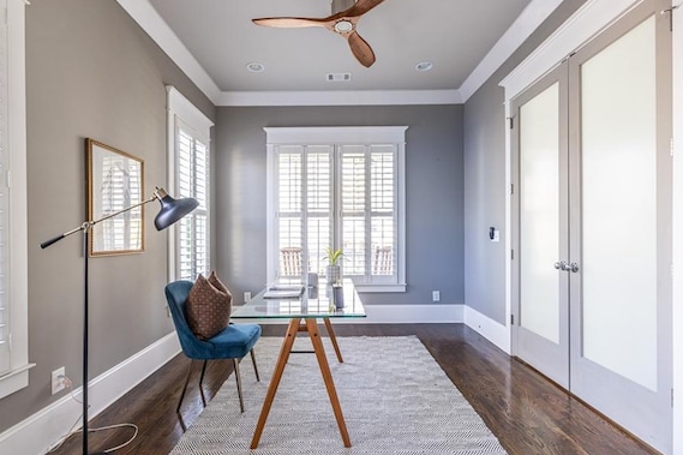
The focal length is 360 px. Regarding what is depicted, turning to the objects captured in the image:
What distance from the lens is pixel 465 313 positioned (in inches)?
185

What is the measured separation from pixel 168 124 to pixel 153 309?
5.61 ft

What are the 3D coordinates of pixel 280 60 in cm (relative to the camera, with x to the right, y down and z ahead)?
(-65, -178, 391)

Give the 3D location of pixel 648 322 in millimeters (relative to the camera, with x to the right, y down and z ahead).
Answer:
(1716, 531, 1998)

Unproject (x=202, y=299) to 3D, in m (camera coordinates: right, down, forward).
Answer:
(-0.92, 0.48, 2.37)

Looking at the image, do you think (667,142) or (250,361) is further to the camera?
(250,361)

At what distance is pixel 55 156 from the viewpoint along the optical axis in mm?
2082

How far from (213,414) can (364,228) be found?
117 inches

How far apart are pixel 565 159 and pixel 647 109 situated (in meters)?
0.73

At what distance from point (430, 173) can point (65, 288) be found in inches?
159

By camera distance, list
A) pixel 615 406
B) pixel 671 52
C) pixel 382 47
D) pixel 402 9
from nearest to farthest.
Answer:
1. pixel 671 52
2. pixel 615 406
3. pixel 402 9
4. pixel 382 47

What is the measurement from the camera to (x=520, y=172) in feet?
11.1

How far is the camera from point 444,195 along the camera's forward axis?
4.82 meters

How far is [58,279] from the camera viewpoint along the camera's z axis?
207 cm

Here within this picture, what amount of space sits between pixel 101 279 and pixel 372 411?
6.68 feet

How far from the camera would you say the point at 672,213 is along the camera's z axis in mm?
1821

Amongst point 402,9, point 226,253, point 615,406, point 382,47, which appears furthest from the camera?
point 226,253

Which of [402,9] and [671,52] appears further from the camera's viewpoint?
[402,9]

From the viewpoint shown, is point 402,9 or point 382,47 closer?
point 402,9

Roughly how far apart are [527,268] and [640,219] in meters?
1.27

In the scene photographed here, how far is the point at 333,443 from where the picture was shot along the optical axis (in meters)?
1.98

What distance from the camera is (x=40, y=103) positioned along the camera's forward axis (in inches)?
77.9

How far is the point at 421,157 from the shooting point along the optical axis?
190 inches
